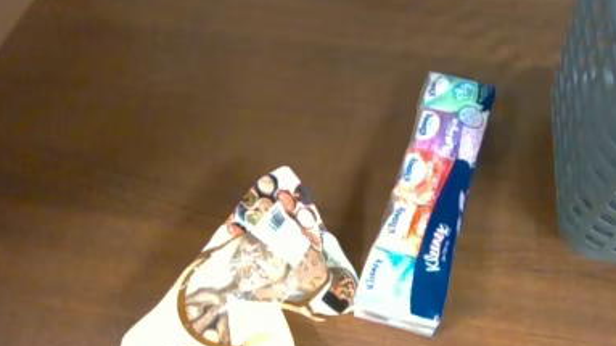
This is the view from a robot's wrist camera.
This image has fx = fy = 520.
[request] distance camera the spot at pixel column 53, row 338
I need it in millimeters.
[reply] It's 499 millimeters away.
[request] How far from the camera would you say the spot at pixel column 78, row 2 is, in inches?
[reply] I'd say 29.6 inches.
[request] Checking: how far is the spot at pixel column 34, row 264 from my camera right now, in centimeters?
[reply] Around 54.4 centimeters.
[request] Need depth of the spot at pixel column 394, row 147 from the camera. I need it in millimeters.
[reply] The spot at pixel column 394, row 147 sits about 568 millimeters away.
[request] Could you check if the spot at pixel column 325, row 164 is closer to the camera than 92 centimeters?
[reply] yes
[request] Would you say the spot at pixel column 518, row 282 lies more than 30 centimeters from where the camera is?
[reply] yes
